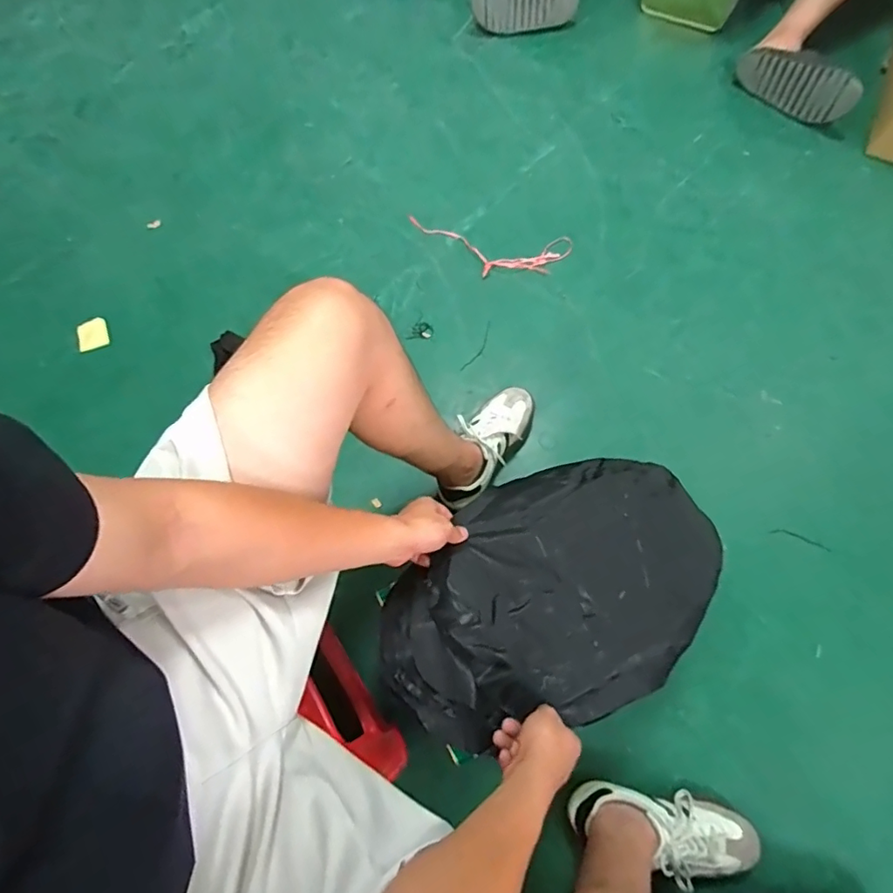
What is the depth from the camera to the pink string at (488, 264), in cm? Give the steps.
Edges: (410, 223), (572, 247)
Physical span across the view ≈ 37.1 cm
Apparent span = √((572 − 410)² + (247 − 223)²) = 164 px
Focal length ≈ 530 px
Distance = focal length × physical span ÷ apparent span = 530 × 37.1 ÷ 164 = 119.9 cm
